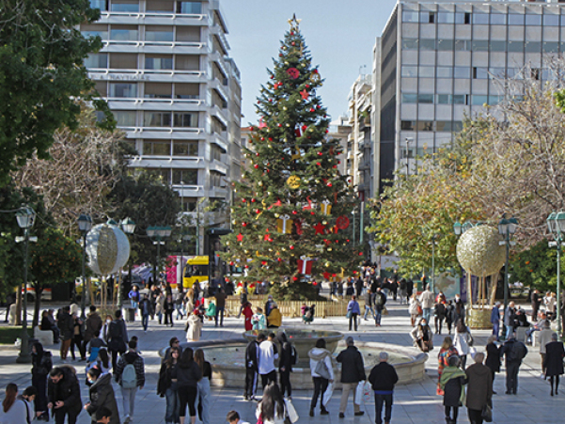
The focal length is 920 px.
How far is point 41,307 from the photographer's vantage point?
174 feet

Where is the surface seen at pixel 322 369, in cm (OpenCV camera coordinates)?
(76, 295, 1721)

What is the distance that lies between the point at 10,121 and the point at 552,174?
887 inches

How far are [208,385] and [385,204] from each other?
3383cm

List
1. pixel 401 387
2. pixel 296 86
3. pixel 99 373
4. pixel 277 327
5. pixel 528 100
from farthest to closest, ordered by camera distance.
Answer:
pixel 296 86 > pixel 528 100 > pixel 277 327 > pixel 401 387 > pixel 99 373

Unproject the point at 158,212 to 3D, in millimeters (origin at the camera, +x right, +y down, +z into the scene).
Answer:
(-8291, 67, 61981)

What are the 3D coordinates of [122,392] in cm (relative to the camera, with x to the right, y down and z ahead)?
(-298, 337, 1726)

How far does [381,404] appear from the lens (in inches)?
616

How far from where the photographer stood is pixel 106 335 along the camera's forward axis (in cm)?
2287

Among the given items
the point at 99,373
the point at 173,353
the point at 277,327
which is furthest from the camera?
the point at 277,327

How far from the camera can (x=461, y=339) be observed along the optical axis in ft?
71.0

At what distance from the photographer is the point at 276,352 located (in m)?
18.0

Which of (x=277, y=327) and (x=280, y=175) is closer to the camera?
(x=277, y=327)

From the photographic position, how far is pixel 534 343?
102 ft

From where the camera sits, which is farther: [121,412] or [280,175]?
[280,175]

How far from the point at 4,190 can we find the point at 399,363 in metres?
17.6

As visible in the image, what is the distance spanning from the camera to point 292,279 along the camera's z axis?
4500 cm

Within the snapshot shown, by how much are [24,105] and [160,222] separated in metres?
42.4

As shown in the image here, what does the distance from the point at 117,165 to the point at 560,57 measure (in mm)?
27349

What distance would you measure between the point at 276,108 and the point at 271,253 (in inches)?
293

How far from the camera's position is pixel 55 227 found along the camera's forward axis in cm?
3667

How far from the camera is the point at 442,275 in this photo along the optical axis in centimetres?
5079

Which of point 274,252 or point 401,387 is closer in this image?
point 401,387
